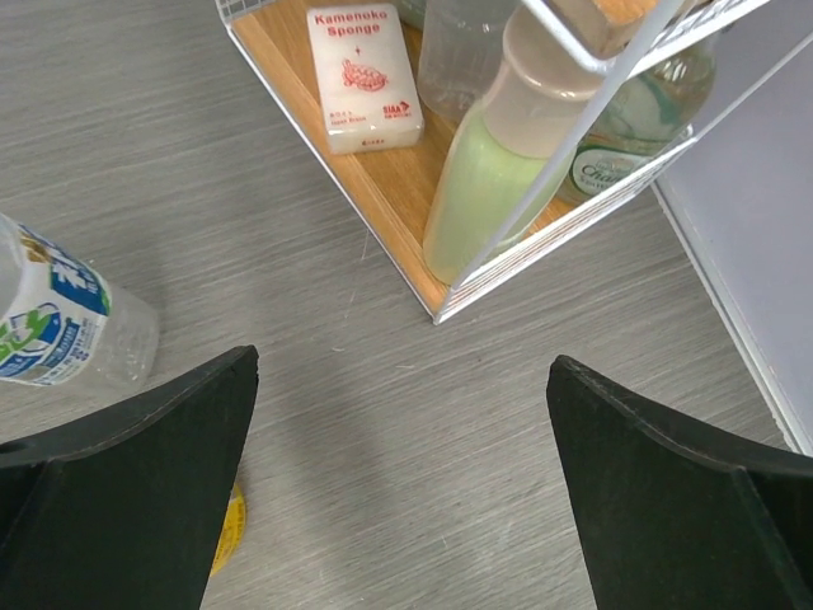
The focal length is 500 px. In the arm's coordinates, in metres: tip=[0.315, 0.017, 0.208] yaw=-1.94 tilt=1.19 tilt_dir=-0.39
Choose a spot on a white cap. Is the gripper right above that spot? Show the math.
White cap: pixel (540, 92)
Spot straight below the gripper: (389, 420)
Error right in the image ≈ 0.051 m
Error up in the image ≈ 0.106 m
Image right, in the arm's axes = (cos(yaw), sin(yaw)) = (cos(-1.94), sin(-1.94)) = (-0.361, -0.933)
Image up, in the arm's axes = (-sin(yaw), cos(yaw)) = (0.933, -0.361)
Move = error right × image right + error up × image up = 0.051 × (-0.361, -0.933) + 0.106 × (0.933, -0.361) = (0.080, -0.086) m
Target = tip + move = (0.315, 0.017) + (0.080, -0.086) = (0.395, -0.069) m
Distance to move = √(0.080² + (-0.086)²) = 0.117 m
Lined up (within 0.02 m)? 0.117 ≥ 0.02, so no
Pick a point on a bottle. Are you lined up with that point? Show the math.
Bottle: pixel (512, 130)
Spot straight below the gripper: (389, 420)
Error right in the image ≈ 0.047 m
Error up in the image ≈ 0.107 m
Image right, in the arm's axes = (cos(yaw), sin(yaw)) = (cos(-1.94), sin(-1.94)) = (-0.361, -0.933)
Image up, in the arm's axes = (-sin(yaw), cos(yaw)) = (0.933, -0.361)
Move = error right × image right + error up × image up = 0.047 × (-0.361, -0.933) + 0.107 × (0.933, -0.361) = (0.083, -0.082) m
Target = tip + move = (0.315, 0.017) + (0.083, -0.082) = (0.398, -0.065) m
Distance to move = √(0.083² + (-0.082)²) = 0.117 m
Lined up (within 0.02 m)? 0.117 ≥ 0.02, so no
